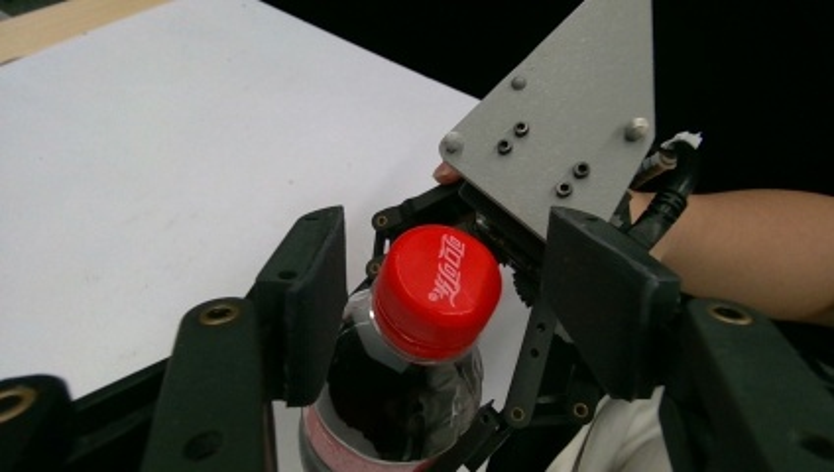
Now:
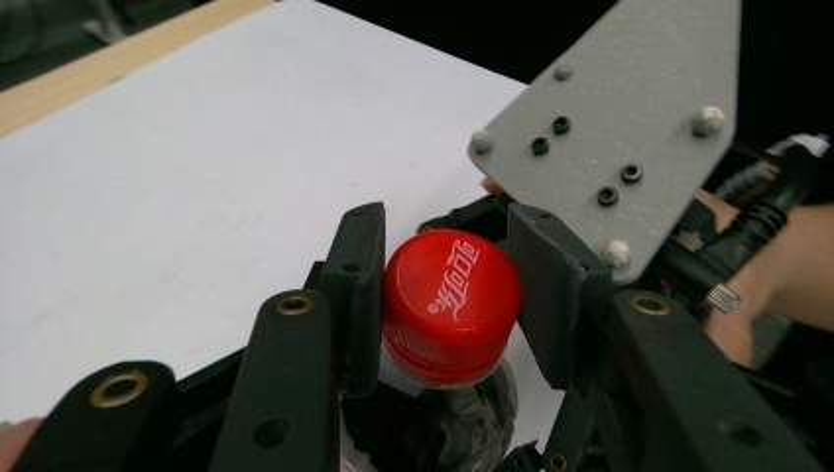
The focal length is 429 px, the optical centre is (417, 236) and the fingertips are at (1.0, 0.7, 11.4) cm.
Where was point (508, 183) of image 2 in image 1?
[479, 179]
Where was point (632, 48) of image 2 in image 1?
[573, 64]
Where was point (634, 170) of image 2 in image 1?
[584, 167]
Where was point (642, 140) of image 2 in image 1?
[587, 143]
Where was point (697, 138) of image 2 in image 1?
[628, 142]
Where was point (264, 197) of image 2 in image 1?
[198, 194]
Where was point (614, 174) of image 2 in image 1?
[568, 170]
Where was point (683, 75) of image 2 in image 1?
[614, 90]
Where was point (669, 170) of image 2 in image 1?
[609, 167]
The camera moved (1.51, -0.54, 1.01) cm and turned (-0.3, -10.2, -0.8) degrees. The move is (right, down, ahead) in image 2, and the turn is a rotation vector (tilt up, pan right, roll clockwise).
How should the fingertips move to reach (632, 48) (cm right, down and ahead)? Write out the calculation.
Same point in image 1: (573, 64)
Lens distortion: small
Corrected for the turn = (573, 64) rotated by (0.3, 10.2, 0.8) degrees = (670, 49)
Parallax in x = 670 - 632 = 38 px
Pixels from centre = 670 - 417 = 253 px
Depth = (focal length * move right - pixels from centre * move ahead) / parallax = (429 * 1.51 - 253 * 1.01) / 38 = (647.79 - 255.53) / 38 = 392.26 / 38 = 10.3 cm
Right of the camera = (x - centre x) * depth / focal length = (632 - 417) * 10.3 / 429 = 5.2 cm
Down from the camera = (y - centre y) * depth / focal length = (48 - 236) * 10.3 / 429 = -4.5 cm
From the fingertips = (right, down, depth) - fingertips = (5.2, -4.5, 10.3) - (1.0, 0.7, 11.4) = (4.2, -5.2, -1.1) cm
Is that point where the fingertips would close? no
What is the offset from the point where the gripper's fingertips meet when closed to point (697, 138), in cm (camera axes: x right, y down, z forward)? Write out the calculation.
Same point in image 1: (628, 142)
Lens distortion: small
Corrected for the turn = (628, 142) rotated by (0.3, 10.2, 0.8) degrees = (735, 133)
Parallax in x = 735 - 697 = 38 px
Pixels from centre = 735 - 417 = 318 px
Depth = (focal length * move right - pixels from centre * move ahead) / parallax = (429 * 1.51 - 318 * 1.01) / 38 = (647.79 - 321.18) / 38 = 326.61 / 38 = 8.6 cm
Right of the camera = (x - centre x) * depth / focal length = (697 - 417) * 8.6 / 429 = 5.6 cm
Down from the camera = (y - centre y) * depth / focal length = (138 - 236) * 8.6 / 429 = -2.0 cm
From the fingertips = (right, down, depth) - fingertips = (5.6, -2.0, 8.6) - (1.0, 0.7, 11.4) = (4.6, -2.7, -2.8) cm
Is that point where the fingertips would close? no
